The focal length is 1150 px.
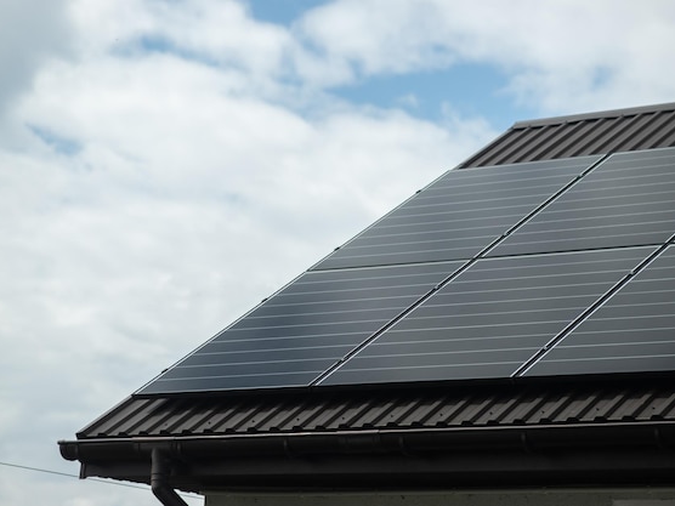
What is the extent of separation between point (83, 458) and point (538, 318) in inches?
175

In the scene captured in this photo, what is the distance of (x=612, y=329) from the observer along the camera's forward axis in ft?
32.1

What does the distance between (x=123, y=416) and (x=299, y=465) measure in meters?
2.27

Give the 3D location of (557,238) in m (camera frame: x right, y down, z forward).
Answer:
(2.29, -0.15, 11.94)

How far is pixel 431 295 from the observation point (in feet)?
38.0

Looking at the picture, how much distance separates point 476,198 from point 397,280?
2351 mm

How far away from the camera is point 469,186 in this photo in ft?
48.0

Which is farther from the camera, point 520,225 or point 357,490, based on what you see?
point 520,225

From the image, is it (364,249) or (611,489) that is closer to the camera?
(611,489)

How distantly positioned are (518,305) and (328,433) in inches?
92.8

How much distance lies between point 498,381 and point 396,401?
99cm

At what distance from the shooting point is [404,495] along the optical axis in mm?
9946

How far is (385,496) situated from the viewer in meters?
10.0

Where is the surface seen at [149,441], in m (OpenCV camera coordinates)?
(-1.70, 1.71, 10.49)

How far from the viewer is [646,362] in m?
9.17

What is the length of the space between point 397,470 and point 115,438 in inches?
112

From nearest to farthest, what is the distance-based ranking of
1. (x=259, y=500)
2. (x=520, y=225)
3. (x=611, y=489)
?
1. (x=611, y=489)
2. (x=259, y=500)
3. (x=520, y=225)

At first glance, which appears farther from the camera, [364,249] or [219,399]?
[364,249]

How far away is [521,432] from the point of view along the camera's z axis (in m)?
8.90

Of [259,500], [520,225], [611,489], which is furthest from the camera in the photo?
[520,225]

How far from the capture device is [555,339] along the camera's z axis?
9944 millimetres

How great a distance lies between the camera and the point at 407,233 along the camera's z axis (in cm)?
1338

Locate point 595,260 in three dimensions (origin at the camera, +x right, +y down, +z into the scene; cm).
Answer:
(252, 7, 1122)
